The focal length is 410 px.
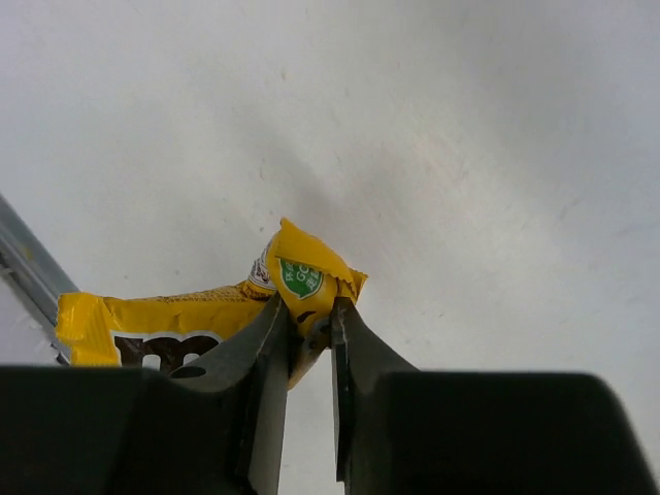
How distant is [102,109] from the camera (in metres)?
0.24

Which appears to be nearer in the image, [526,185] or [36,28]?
[526,185]

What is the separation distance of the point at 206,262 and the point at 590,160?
0.745 ft

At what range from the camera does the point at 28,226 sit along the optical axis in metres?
0.27

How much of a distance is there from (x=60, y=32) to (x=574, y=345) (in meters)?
0.36

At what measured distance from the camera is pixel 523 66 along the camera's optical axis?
205 mm

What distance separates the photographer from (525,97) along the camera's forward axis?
0.21 m

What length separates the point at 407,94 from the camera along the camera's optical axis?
21.7cm

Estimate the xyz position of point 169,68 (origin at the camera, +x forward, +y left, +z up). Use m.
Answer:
(0.234, 0.094, 0.108)

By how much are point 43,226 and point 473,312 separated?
0.935ft

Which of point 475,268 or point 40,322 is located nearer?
point 475,268

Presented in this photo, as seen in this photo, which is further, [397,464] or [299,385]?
[299,385]

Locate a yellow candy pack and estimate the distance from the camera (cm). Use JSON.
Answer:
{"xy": [206, 316], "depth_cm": 12.9}

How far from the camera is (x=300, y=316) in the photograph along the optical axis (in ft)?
0.41

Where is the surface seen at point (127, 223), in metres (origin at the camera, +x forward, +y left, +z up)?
(0.260, 0.131, 0.020)

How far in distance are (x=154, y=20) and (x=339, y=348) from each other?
23.2 cm

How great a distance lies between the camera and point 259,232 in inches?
9.73

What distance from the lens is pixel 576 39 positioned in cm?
19.9
